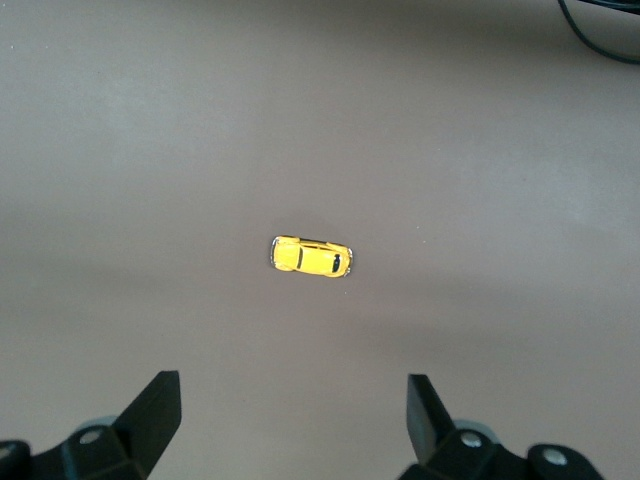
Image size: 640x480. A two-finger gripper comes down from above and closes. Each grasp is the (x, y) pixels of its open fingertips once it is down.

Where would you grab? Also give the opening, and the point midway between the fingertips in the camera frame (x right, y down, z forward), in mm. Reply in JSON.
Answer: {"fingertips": [[308, 277], [313, 234]], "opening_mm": 62, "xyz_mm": [-16, 20, 540]}

